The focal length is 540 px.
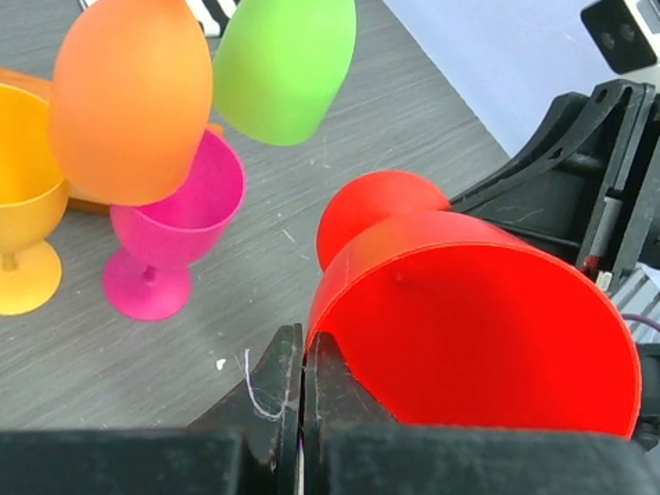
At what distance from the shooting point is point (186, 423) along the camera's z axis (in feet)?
1.384

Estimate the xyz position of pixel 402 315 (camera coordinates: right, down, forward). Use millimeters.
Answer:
(24, 23, 181)

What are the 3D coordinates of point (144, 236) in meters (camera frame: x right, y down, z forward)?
(-0.113, -0.007, 0.328)

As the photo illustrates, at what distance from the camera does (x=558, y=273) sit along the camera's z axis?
0.133 meters

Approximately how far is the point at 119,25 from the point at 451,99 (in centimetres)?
61.1

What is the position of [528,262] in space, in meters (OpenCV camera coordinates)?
(0.053, 0.004, 0.147)

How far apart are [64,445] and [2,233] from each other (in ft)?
1.057

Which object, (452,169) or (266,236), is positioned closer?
(266,236)

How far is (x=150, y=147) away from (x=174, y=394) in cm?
23.7

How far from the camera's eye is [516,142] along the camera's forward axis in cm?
82.2

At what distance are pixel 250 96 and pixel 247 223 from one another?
21.6 centimetres

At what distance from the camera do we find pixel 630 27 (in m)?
0.270

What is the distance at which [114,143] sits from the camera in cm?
26.1

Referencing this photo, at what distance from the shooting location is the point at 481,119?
0.850 meters

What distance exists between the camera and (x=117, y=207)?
324mm

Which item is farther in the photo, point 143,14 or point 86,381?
point 86,381

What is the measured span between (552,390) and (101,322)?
37.7cm

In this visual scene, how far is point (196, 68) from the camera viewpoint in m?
0.254

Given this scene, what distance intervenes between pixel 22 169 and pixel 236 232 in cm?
20.9

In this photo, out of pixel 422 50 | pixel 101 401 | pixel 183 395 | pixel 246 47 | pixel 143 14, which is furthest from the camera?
pixel 422 50

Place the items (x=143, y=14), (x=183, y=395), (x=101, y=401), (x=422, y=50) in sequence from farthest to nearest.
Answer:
(x=422, y=50) > (x=183, y=395) > (x=101, y=401) > (x=143, y=14)

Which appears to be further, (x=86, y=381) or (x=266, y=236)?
(x=266, y=236)

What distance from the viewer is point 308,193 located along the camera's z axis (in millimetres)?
587
